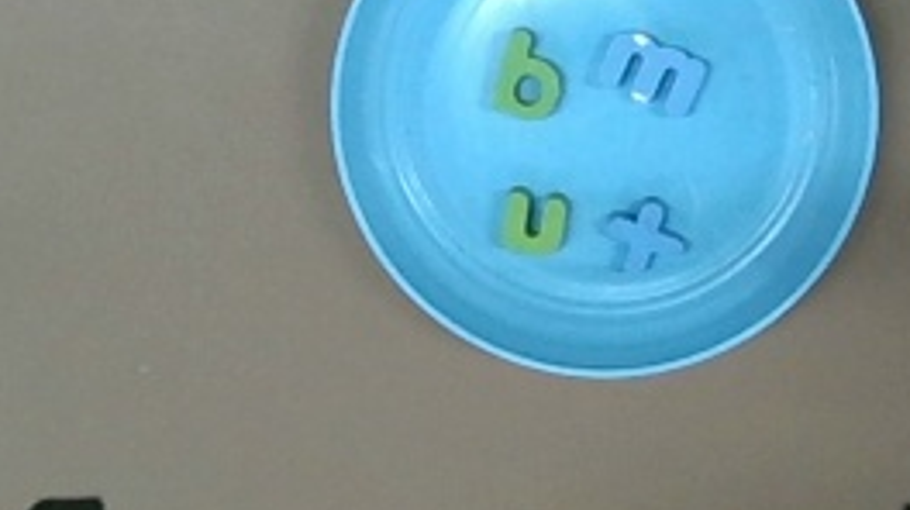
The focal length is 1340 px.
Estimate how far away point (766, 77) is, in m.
0.506
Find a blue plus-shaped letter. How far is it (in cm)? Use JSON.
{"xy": [639, 232], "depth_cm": 51.1}
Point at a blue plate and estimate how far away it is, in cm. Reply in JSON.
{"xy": [611, 105], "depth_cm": 51.0}
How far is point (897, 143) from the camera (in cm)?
51.2
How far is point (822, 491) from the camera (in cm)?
53.3
